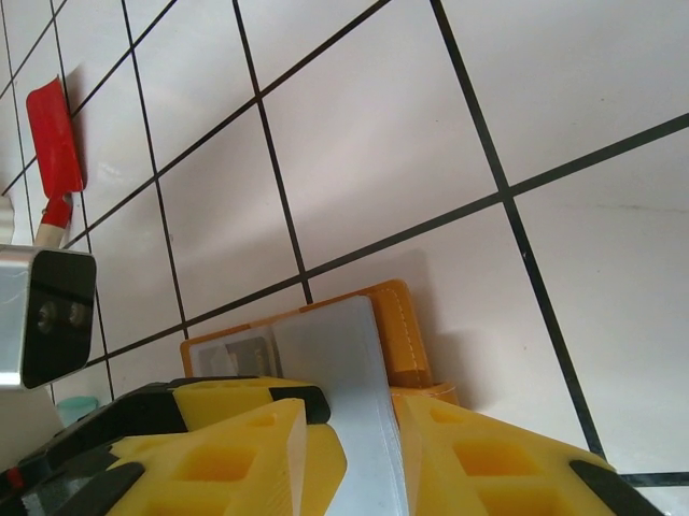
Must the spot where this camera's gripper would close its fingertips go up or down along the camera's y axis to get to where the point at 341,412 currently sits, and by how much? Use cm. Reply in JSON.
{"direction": "down", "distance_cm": 2.6}

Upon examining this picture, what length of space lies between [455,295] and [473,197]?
38mm

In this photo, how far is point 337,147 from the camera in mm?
195

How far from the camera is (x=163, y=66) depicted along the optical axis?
274 mm

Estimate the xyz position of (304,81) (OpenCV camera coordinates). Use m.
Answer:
(-0.020, -0.089, 0.207)

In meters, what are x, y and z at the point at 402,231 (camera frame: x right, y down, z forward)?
(0.024, -0.013, 0.177)

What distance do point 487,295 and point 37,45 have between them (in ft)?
1.506

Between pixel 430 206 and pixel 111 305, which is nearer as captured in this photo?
pixel 430 206

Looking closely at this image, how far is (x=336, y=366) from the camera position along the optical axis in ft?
0.568

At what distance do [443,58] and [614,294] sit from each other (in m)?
0.107

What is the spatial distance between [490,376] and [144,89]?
27.9cm

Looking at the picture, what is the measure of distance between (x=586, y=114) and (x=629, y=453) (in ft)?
0.358

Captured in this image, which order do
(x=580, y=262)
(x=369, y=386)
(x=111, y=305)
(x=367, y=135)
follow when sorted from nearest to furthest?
(x=580, y=262), (x=369, y=386), (x=367, y=135), (x=111, y=305)

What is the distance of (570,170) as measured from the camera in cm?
14.1

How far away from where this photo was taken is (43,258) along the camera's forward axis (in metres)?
0.132

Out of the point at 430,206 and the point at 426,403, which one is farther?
the point at 430,206

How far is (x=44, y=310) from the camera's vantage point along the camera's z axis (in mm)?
134

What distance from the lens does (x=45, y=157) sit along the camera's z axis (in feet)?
1.147

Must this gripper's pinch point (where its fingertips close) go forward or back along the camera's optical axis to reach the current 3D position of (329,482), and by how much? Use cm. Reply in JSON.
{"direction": "forward", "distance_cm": 3.0}

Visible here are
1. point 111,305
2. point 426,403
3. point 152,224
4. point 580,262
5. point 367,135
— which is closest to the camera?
point 426,403

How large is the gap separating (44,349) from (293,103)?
0.489 ft

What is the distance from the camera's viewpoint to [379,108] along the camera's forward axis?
0.601 feet

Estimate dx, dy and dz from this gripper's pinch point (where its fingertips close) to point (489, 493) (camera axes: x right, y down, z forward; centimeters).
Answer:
(1.7, -0.4, -3.7)

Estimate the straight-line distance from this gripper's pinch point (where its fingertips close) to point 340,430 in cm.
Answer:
8.7

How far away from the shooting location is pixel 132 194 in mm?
293

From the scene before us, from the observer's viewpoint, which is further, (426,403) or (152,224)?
(152,224)

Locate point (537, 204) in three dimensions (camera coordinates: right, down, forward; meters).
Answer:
(0.067, -0.020, 0.147)
